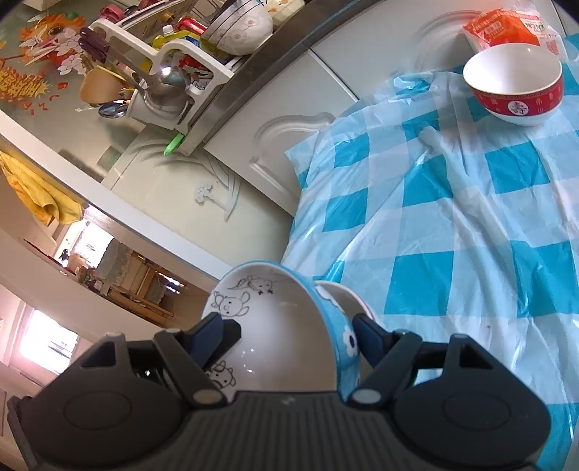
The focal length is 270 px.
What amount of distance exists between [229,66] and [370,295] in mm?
451

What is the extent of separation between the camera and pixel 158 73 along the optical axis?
1.238ft

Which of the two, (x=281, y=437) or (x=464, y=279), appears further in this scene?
(x=464, y=279)

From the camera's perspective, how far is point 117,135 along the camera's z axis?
55.1 centimetres

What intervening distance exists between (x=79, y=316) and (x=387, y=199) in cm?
238.2

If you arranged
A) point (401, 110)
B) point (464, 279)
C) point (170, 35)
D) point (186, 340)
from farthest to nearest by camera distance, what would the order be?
point (170, 35) → point (401, 110) → point (464, 279) → point (186, 340)

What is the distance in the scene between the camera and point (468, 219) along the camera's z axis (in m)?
0.17

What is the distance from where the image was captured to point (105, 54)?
332 mm

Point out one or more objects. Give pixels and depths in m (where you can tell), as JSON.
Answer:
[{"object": "red-banded bowl", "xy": [513, 86]}, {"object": "tabletop", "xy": [434, 217], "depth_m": 0.200}, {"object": "orange packet", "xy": [503, 26]}, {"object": "doorway", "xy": [108, 272], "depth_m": 1.959}, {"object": "plain white bowl", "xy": [344, 300]}, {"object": "utensil rack", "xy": [137, 53], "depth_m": 0.363}]

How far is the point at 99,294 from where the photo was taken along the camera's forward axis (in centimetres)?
193.9

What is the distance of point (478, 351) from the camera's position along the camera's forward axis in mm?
68

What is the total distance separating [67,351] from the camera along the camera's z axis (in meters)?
3.12

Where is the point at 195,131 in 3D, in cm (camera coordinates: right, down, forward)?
(-20.1, -26.7, 52.6)

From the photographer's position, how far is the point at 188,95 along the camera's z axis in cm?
44.3

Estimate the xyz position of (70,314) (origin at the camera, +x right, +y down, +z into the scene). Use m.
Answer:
(-1.778, 0.500, 1.639)

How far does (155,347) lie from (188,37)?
0.54 metres

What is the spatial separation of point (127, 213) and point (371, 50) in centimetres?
56.5

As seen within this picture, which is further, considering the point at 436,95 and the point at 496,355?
the point at 436,95
